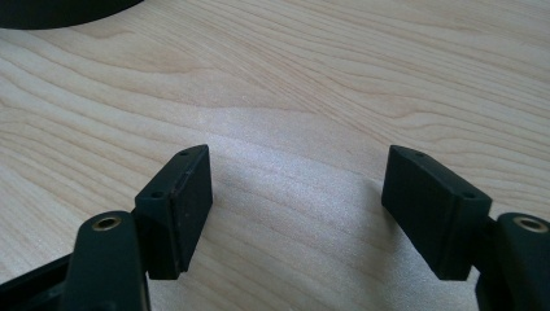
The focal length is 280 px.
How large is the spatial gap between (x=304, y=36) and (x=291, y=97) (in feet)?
0.136

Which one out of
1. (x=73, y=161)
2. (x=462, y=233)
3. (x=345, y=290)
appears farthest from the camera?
(x=73, y=161)

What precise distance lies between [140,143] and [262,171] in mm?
52

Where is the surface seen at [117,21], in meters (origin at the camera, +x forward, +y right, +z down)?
(0.154, -0.086, -0.074)

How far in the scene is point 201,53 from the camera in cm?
14.1

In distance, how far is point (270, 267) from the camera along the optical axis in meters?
0.093

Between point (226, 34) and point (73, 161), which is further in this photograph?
point (226, 34)

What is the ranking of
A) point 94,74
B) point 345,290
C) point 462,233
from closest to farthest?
point 462,233, point 345,290, point 94,74

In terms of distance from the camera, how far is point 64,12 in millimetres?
148

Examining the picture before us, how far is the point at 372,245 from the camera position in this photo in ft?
0.316

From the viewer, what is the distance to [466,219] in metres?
0.063

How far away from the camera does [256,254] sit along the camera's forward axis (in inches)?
3.74

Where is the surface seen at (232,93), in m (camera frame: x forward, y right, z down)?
(0.128, -0.019, -0.028)

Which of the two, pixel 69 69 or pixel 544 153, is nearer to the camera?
pixel 544 153

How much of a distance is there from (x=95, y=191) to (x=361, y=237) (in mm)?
100

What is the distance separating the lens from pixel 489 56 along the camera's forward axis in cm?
13.8

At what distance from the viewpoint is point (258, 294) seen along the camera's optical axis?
0.293 ft

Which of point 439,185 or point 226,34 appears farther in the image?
point 226,34

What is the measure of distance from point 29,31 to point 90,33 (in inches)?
1.30

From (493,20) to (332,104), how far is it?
10.9 centimetres

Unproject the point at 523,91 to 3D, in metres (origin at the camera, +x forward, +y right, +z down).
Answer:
(0.128, 0.114, -0.030)

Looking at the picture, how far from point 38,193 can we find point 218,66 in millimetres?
90

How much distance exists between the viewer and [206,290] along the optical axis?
0.090 metres
